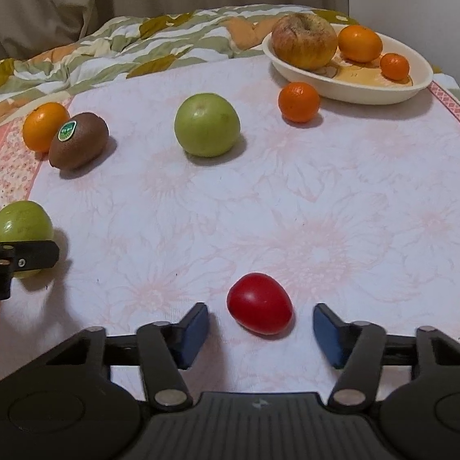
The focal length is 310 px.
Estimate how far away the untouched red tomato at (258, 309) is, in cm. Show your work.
Actual size ≈ 2.7 cm
Edge pixels: (242, 326), (281, 286)
Apparent size = √((281 - 242)² + (326 - 286)²) = 56 px
Depth = focal length × actual size / apparent size = 310 × 2.7 / 56 = 14.9 cm
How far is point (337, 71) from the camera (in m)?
0.310
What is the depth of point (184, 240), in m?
0.198
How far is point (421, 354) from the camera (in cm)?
7.2
